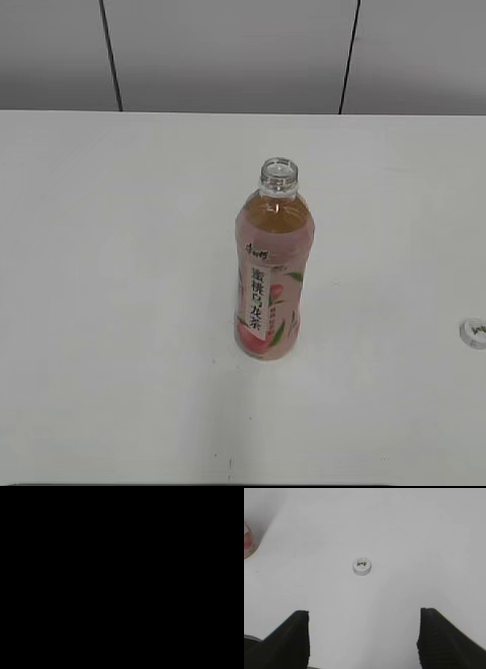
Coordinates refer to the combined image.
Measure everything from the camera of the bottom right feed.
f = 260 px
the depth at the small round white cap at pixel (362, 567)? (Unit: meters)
0.418 m

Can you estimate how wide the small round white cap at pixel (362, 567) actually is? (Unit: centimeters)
3.0 cm

